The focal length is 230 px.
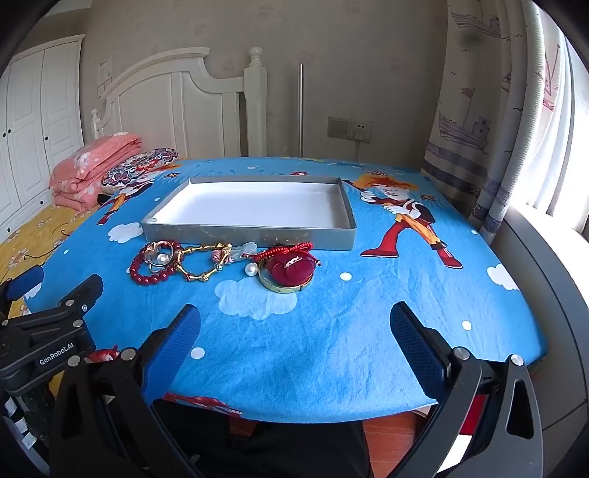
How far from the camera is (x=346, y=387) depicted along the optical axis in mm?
141

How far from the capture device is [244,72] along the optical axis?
27.31 inches

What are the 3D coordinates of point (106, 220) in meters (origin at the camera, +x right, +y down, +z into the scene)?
(-0.382, -0.046, 0.338)

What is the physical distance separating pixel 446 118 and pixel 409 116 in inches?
10.81

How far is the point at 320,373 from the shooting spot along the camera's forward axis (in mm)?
152

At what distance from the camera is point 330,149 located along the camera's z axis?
2.820ft

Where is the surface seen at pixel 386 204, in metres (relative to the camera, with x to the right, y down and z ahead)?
(0.160, -0.069, 0.378)

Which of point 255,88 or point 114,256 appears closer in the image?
point 114,256

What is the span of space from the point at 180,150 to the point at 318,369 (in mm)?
1195

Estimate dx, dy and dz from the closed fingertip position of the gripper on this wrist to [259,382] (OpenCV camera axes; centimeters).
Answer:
(-2.8, 6.7, 1.5)

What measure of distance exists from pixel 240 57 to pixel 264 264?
0.968 metres

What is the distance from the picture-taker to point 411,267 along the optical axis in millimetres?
248

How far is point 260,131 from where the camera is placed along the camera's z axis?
2.747 ft

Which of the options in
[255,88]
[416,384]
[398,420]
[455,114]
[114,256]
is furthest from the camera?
[255,88]

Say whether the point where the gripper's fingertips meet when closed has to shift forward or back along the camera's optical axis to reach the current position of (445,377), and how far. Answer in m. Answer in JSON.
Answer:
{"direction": "back", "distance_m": 0.075}

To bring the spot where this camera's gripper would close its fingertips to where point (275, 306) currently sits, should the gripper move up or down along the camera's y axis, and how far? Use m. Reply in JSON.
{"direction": "down", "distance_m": 0.022}

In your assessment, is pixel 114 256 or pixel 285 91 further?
pixel 285 91

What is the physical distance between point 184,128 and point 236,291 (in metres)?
1.059

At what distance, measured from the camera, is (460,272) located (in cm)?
23.8

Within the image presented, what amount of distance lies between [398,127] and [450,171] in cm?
35.8

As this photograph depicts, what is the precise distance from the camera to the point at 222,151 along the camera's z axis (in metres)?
0.950

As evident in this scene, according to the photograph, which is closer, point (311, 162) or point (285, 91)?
point (311, 162)

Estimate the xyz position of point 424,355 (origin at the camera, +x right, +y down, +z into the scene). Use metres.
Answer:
(0.050, 0.044, 0.070)

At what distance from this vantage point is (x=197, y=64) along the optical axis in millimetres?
718

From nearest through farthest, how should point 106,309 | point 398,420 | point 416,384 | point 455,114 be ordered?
point 416,384
point 106,309
point 455,114
point 398,420

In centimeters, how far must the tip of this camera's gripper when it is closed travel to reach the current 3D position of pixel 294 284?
8.4

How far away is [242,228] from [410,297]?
19.9 cm
